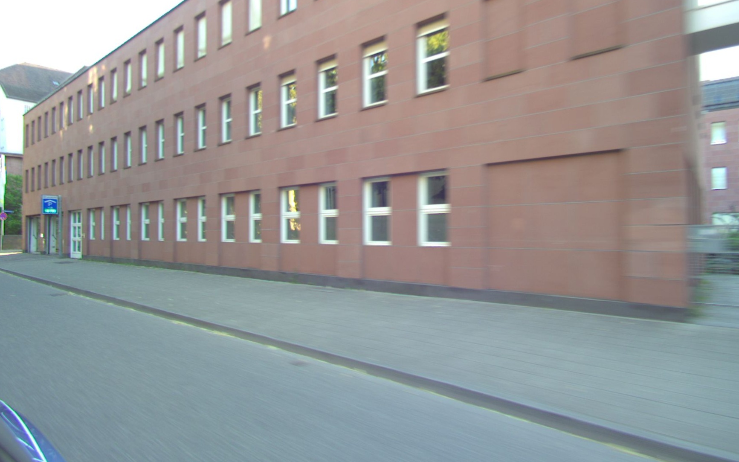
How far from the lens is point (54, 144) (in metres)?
24.5

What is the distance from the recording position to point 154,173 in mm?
16278

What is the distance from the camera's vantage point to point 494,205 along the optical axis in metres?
7.74

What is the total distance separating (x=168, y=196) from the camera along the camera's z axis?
15558 millimetres

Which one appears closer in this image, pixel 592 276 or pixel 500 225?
pixel 592 276

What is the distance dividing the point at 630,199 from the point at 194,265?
1287cm

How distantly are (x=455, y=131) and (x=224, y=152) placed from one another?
26.4ft

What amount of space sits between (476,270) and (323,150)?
477 centimetres

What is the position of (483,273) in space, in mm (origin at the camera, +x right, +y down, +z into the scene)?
(2071, 745, 7783)

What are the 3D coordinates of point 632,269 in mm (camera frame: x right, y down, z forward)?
(3957, 568, 6464)

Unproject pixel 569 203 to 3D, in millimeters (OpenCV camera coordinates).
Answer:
(3266, -441, 6957)

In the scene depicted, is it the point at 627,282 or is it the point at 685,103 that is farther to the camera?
the point at 627,282

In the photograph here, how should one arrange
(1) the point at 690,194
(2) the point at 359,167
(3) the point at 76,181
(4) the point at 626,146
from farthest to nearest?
(3) the point at 76,181, (2) the point at 359,167, (4) the point at 626,146, (1) the point at 690,194

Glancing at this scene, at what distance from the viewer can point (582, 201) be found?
6.83 meters

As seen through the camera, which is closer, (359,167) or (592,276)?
(592,276)

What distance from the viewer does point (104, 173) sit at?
64.2ft

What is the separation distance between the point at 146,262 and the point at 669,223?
16.9 meters

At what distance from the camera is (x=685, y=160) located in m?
5.89

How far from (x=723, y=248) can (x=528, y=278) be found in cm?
266

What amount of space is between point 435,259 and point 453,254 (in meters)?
0.51

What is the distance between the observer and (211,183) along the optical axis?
13.6m

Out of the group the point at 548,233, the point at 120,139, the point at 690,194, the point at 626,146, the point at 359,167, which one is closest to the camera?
the point at 690,194

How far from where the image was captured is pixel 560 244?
706cm
